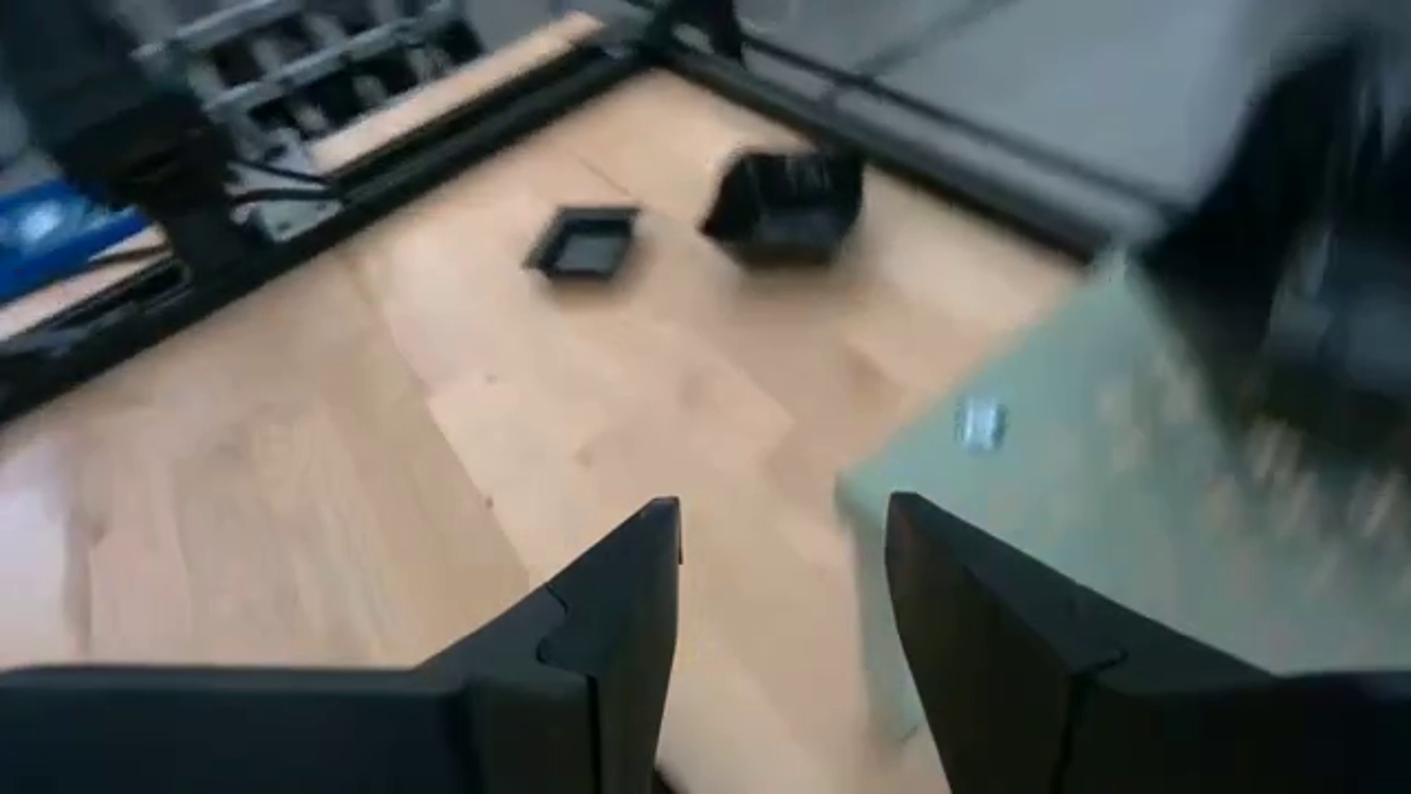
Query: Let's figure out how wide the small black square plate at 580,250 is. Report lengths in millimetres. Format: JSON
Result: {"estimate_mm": 58}
